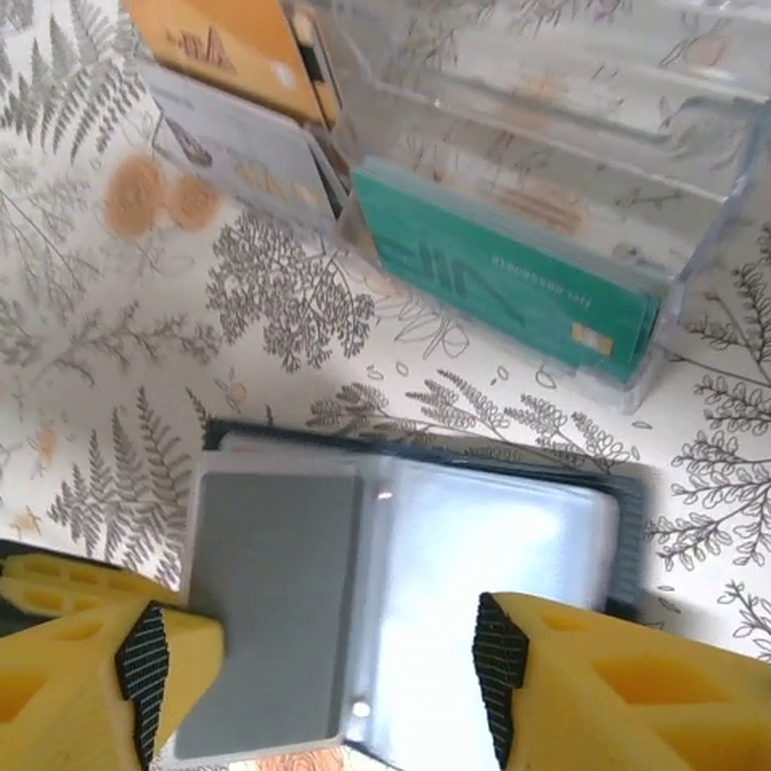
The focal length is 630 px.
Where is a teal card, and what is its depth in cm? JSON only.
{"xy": [577, 317], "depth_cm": 15.4}
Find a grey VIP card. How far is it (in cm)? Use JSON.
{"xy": [238, 145], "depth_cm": 21.2}
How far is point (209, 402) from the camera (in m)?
0.261
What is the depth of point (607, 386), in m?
0.180
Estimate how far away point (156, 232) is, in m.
0.286
